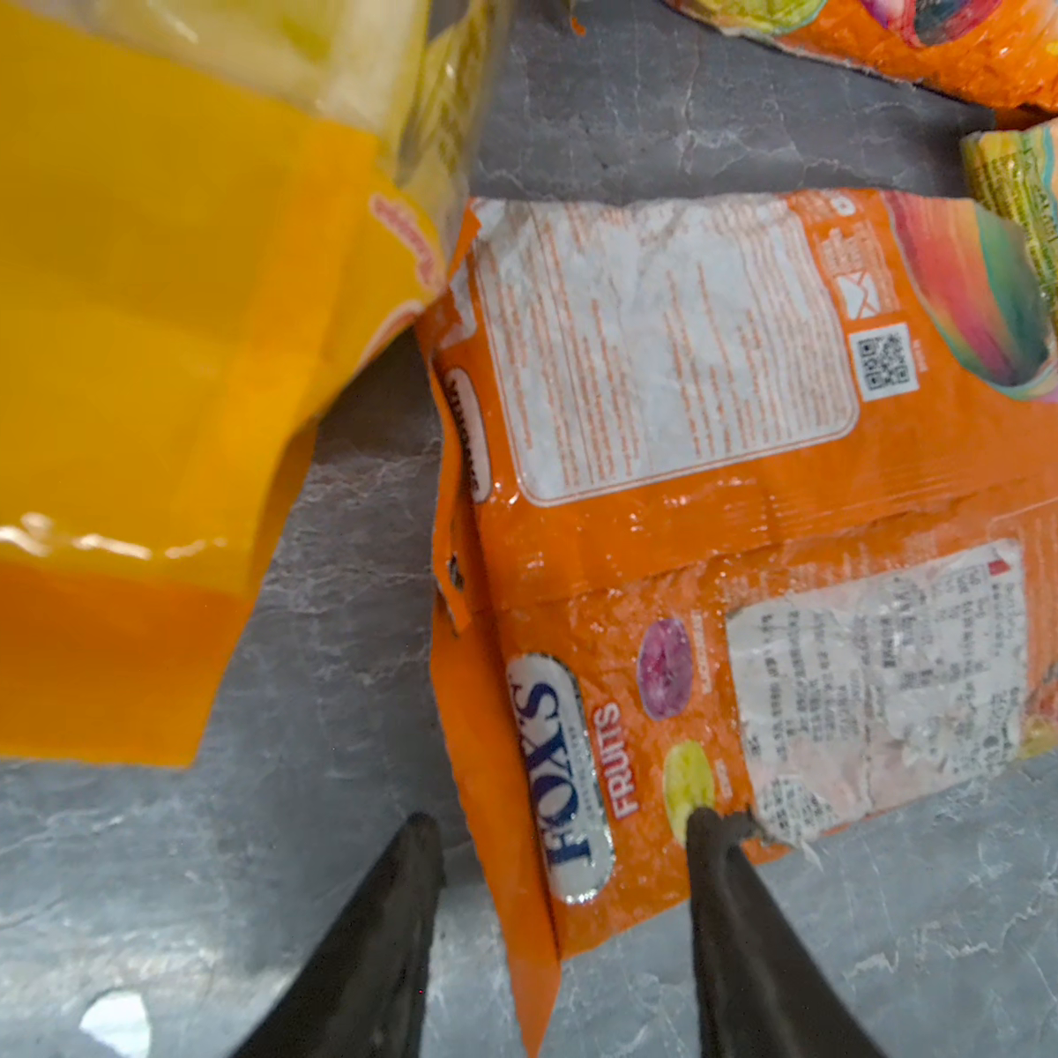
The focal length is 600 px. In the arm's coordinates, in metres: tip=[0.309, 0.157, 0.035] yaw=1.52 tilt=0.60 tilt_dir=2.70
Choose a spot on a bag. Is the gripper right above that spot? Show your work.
Bag: at (57, 266)
Going straight down, the gripper lands at: (535, 818)
Offset right in the picture ≈ -0.053 m
Offset up in the picture ≈ 0.067 m
Picture right, in the arm's axes = (cos(yaw), sin(yaw)) = (cos(1.52), sin(1.52)) = (0.051, 0.999)
Picture up, in the arm's axes = (-sin(yaw), cos(yaw)) = (-0.999, 0.051)
Move = offset right × picture right + offset up × picture up = -0.053 × (0.051, 0.999) + 0.067 × (-0.999, 0.051) = (-0.070, -0.050) m
Goal = tip + move = (0.309, 0.157) + (-0.070, -0.050) = (0.239, 0.107) m
Distance to move = √((-0.070)² + (-0.050)²) = 0.086 m
Lined up (within 0.02 m)? 0.086 ≥ 0.02, so no
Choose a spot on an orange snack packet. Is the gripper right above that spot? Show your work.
Orange snack packet: at (780, 604)
Going straight down, the gripper lands at: (535, 818)
Offset right in the picture ≈ 0.043 m
Offset up in the picture ≈ 0.035 m
Picture right, in the arm's axes = (cos(yaw), sin(yaw)) = (cos(1.52), sin(1.52)) = (0.051, 0.999)
Picture up, in the arm's axes = (-sin(yaw), cos(yaw)) = (-0.999, 0.051)
Move = offset right × picture right + offset up × picture up = 0.043 × (0.051, 0.999) + 0.035 × (-0.999, 0.051) = (-0.033, 0.045) m
Goal = tip + move = (0.309, 0.157) + (-0.033, 0.045) = (0.276, 0.202) m
Distance to move = √((-0.033)² + 0.045²) = 0.056 m
Lined up (within 0.02 m)? 0.056 ≥ 0.02, so no
